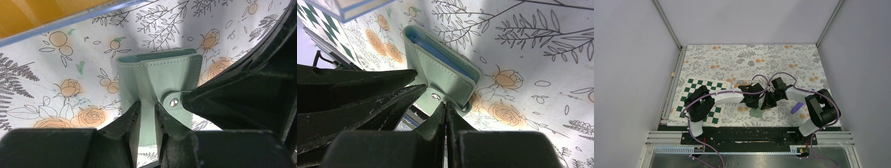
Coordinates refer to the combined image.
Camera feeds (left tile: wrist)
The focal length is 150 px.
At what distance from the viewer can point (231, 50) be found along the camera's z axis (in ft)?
0.515

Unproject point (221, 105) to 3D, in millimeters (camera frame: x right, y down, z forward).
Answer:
(55, 16, 115)

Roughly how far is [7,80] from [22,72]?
0.014m

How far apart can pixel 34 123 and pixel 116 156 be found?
0.451 feet

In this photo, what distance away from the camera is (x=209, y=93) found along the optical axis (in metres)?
0.117

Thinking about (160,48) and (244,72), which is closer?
(244,72)

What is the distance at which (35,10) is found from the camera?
103 millimetres

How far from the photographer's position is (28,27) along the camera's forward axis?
4.23 inches

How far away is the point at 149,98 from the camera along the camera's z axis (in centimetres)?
14.8

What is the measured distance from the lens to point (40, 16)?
10.5 cm

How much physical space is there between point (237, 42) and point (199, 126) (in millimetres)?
115

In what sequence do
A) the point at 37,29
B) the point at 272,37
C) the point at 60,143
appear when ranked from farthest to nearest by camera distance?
the point at 37,29 → the point at 272,37 → the point at 60,143

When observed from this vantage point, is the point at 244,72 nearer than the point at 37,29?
Yes

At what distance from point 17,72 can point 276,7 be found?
0.786ft

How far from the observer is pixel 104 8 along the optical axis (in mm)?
113

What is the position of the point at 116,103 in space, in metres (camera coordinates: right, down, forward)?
(-0.034, 0.019, 0.157)

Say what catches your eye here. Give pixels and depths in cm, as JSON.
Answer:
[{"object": "credit cards", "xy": [32, 13], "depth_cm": 10.3}, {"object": "flowered cloth", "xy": [70, 70], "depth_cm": 12.9}]

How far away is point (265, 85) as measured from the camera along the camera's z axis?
0.085 metres
